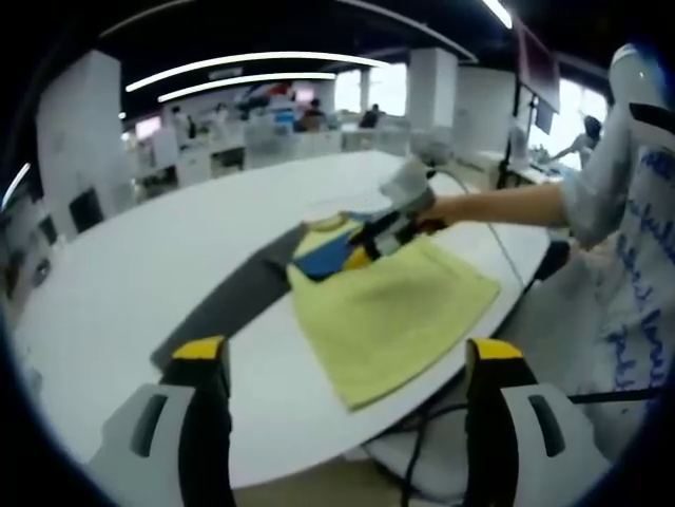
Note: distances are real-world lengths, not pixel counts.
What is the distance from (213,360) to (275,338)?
0.808 feet

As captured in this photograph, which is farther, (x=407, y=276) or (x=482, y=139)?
(x=482, y=139)

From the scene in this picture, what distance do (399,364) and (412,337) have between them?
53mm

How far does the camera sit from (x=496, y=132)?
11.676 ft

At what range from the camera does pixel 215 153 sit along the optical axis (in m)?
1.99

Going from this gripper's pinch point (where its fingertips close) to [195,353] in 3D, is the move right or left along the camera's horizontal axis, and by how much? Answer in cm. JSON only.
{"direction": "left", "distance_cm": 6.9}

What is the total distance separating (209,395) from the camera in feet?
0.20

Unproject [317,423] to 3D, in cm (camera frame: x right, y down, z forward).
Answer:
(-3.3, 20.8, 20.4)

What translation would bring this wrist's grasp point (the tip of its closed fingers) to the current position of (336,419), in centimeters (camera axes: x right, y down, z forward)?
(-0.8, 15.5, 8.5)

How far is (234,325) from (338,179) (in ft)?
2.37

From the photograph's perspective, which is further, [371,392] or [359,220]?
[359,220]

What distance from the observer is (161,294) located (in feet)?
1.14

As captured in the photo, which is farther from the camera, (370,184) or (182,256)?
(370,184)

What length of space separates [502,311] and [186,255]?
714 mm

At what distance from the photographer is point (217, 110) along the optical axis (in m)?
4.75

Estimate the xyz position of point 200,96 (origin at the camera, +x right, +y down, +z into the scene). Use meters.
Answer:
(-4.084, -4.246, 4.265)

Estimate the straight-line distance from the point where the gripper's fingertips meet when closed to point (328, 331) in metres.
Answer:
0.21

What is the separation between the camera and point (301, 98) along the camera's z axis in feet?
14.45

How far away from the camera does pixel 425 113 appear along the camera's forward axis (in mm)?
3708

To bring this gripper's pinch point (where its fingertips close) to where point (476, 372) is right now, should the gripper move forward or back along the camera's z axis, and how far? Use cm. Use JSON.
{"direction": "back", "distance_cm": 5.1}

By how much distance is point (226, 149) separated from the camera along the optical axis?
6.349 ft

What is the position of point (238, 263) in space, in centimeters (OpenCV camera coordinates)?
(-22.9, 3.5, 44.4)

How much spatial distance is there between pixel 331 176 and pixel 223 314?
72.6 centimetres

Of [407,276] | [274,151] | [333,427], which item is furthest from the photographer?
[274,151]

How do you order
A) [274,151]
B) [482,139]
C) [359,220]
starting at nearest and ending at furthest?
[359,220]
[274,151]
[482,139]

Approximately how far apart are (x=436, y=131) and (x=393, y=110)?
2.23 m

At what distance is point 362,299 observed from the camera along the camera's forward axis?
1.221 feet
